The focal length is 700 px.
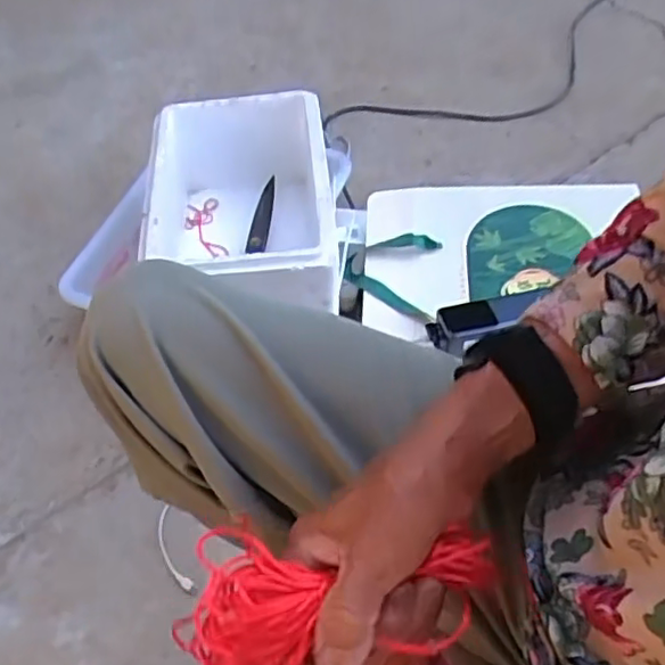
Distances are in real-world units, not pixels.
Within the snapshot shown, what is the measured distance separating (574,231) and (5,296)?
2.535 feet

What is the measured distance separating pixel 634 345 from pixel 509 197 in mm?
628

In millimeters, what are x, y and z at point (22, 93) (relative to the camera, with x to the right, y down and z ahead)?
(-608, -464, 1332)

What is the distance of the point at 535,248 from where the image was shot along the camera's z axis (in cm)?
92.7

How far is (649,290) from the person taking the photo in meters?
0.37

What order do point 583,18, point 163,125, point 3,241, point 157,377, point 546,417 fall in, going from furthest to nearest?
point 583,18 > point 3,241 > point 163,125 > point 157,377 > point 546,417

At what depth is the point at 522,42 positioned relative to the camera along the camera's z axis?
134.9cm

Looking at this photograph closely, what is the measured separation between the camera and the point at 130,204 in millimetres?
1019

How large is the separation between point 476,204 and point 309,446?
24.35 inches

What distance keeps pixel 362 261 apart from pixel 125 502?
1.460 ft

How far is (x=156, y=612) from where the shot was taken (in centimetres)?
73.7

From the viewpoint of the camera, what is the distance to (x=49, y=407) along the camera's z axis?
3.097 feet

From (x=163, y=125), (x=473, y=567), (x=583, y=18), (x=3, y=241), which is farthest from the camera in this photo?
(x=583, y=18)

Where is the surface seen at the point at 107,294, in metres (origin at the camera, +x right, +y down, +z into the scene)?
(-0.141, -0.023, 0.422)

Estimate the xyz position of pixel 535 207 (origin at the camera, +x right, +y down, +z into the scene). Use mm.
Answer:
(259, -159, 963)

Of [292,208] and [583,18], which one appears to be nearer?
[292,208]

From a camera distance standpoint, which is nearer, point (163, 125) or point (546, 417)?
point (546, 417)

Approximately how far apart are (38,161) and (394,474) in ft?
4.06

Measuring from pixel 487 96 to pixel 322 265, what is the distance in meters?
0.67

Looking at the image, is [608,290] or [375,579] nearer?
[375,579]

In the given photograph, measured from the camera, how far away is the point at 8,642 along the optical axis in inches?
27.87

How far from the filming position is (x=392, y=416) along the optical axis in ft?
1.44

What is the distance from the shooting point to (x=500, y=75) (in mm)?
1291
